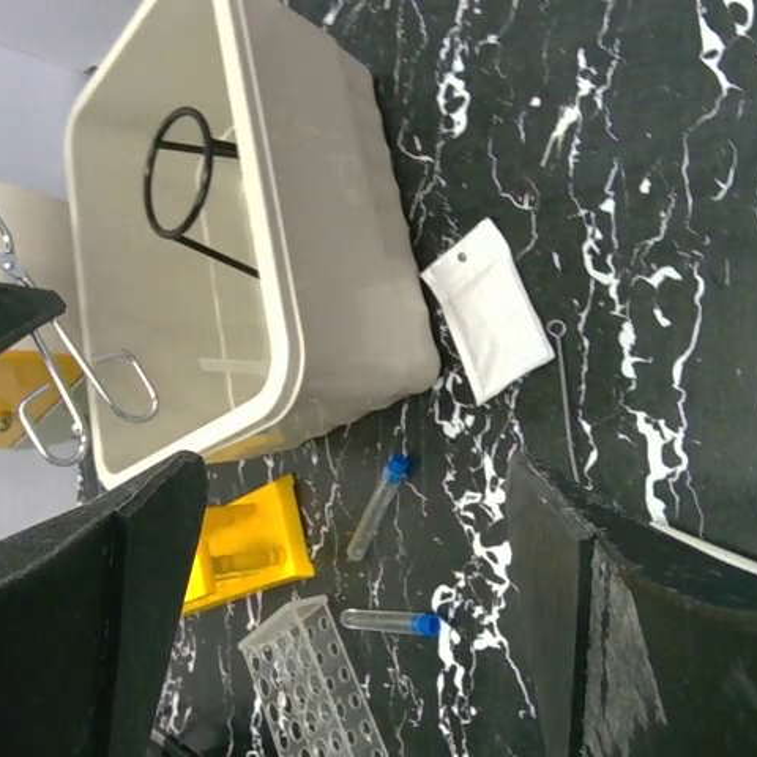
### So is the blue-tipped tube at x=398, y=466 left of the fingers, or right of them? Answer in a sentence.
In the photo, the blue-tipped tube at x=398, y=466 is found to the right of the gripper.

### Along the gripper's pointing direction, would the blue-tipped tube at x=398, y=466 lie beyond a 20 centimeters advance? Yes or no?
No

